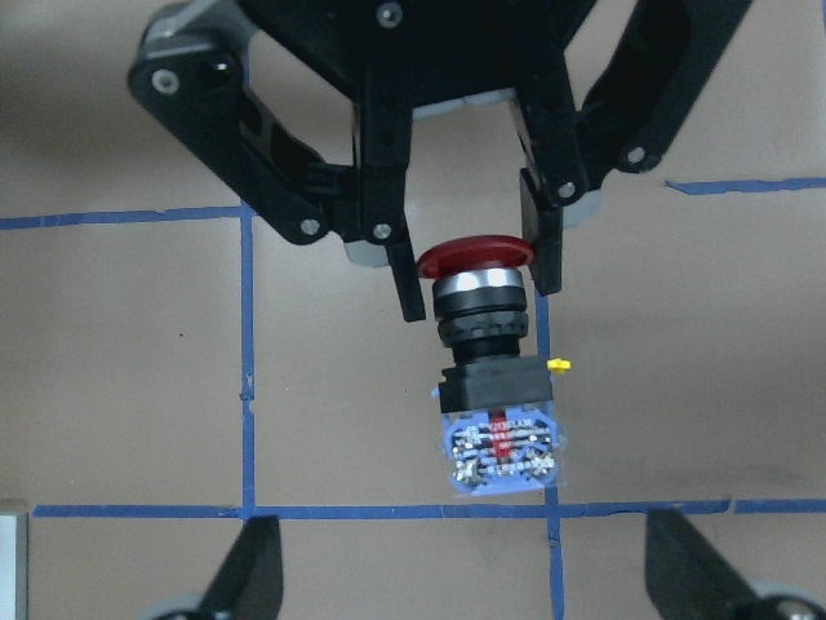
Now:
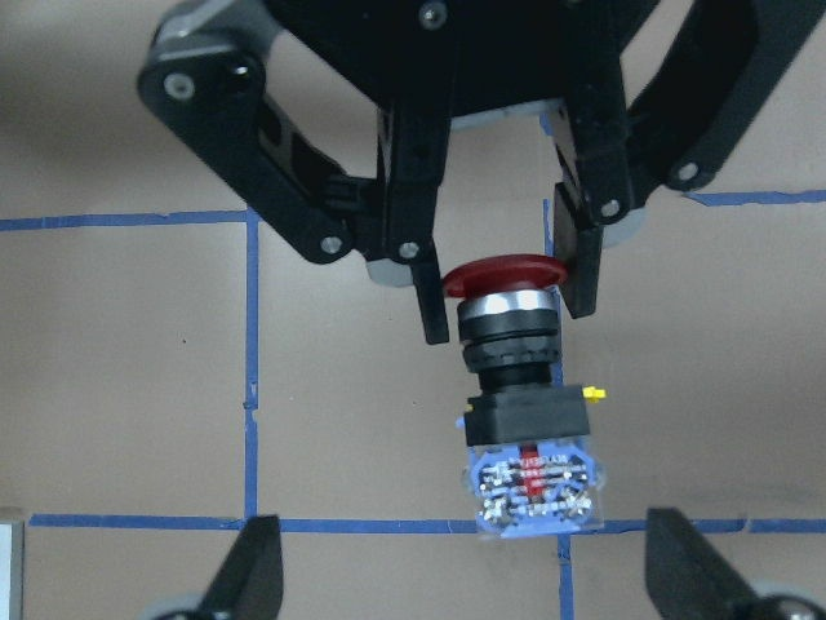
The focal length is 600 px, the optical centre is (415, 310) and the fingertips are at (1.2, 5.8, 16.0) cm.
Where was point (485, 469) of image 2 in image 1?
[456, 433]
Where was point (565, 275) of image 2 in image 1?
[532, 255]
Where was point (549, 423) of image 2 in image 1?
[515, 390]
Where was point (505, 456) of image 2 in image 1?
[475, 421]
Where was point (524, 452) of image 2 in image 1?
[493, 417]
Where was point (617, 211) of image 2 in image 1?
[573, 192]
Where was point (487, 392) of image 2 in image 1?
[459, 363]
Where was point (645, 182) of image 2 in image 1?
[599, 166]
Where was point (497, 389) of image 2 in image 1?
[468, 360]
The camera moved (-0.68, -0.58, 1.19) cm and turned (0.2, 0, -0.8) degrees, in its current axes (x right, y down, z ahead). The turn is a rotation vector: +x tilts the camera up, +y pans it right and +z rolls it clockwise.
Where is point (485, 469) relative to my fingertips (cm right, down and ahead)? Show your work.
Match in image 1: (456, 433)
Lens distortion: small
Without the rotation = (456, 433) rotated by (-0.2, 0, 0.8) degrees = (454, 436)
Parallax in y = 436 - 469 = -33 px
Pixels from centre = 436 - 310 = 126 px
Depth = (focal length · move down - pixels from centre · move ahead) / parallax = (600 · (-0.58) - 126 · 1.19) / (-33) = (-348 - 149.94) / (-33) = -497.94 / (-33) = 15.1 cm
Right of the camera = (x - centre x) · depth / focal length = (485 - 415) · 15.1 / 600 = 1.8 cm
Down from the camera = (y - centre y) · depth / focal length = (469 - 310) · 15.1 / 600 = 4.0 cm
From the fingertips = (right, down, depth) - fingertips = (1.8, 4.0, 15.1) - (1.2, 5.8, 16.0) = (0.6, -1.8, -0.9) cm
Would the fingertips close on that exact spot? no
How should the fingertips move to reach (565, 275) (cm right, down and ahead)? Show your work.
Match in image 1: (532, 255)
Lens distortion: small
Without the rotation = (532, 255) rotated by (-0.2, 0, 0.8) degrees = (533, 259)
Parallax in x = 533 - 565 = -32 px
Pixels from centre = 533 - 415 = 118 px
Depth = (focal length · move right - pixels from centre · move ahead) / parallax = (600 · (-0.68) - 118 · 1.19) / (-32) = (-408 - 140.42) / (-32) = -548.42 / (-32) = 17.1 cm
Right of the camera = (x - centre x) · depth / focal length = (565 - 415) · 17.1 / 600 = 4.3 cm
Down from the camera = (y - centre y) · depth / focal length = (275 - 310) · 17.1 / 600 = -1.0 cm
From the fingertips = (right, down, depth) - fingertips = (4.3, -1.0, 17.1) - (1.2, 5.8, 16.0) = (3.1, -6.8, 1.1) cm
Would the fingertips close on that exact spot? no
